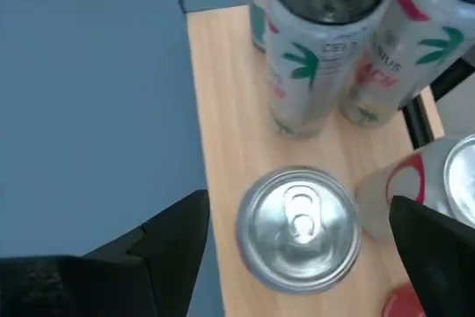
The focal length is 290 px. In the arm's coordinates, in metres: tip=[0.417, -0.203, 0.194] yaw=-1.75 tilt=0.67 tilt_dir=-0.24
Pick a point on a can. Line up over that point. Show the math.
Can: pixel (297, 224)
Where the gripper would land: (297, 215)
Error right in the picture ≈ 0.000 m
Error up in the picture ≈ -0.004 m
Picture right, in the arm's axes = (cos(yaw), sin(yaw)) = (cos(-1.75), sin(-1.75)) = (-0.178, -0.984)
Picture up, in the arm's axes = (-sin(yaw), cos(yaw)) = (0.984, -0.178)
Move = error right · picture right + error up · picture up = 0.000 · (-0.178, -0.984) + (-0.004) · (0.984, -0.178) = (-0.004, 0.001) m
Goal = tip + move = (0.417, -0.203) + (-0.004, 0.001) = (0.413, -0.202) m
Length of the move = √((-0.004)² + 0.001²) = 0.004 m
Lined up to begin with (within 0.02 m)? 0.004 < 0.02, so yes
